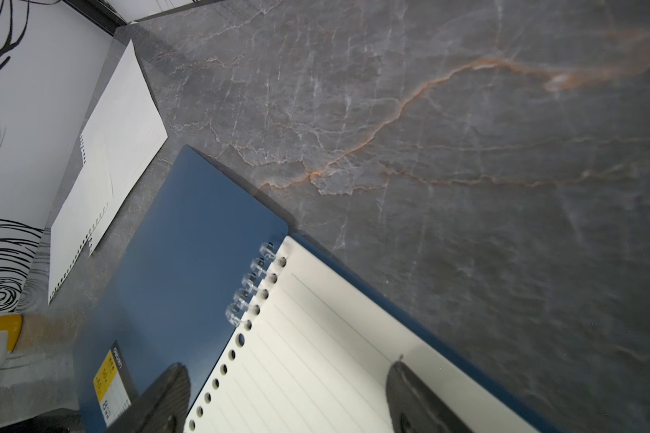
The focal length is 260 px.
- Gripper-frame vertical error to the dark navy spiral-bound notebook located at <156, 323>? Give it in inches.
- Go 2.3 in down.
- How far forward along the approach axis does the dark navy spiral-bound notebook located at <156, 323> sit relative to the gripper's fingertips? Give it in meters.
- About 0.081 m.
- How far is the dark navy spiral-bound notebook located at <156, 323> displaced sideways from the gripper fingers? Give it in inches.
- 4.0 in to the left, approximately.
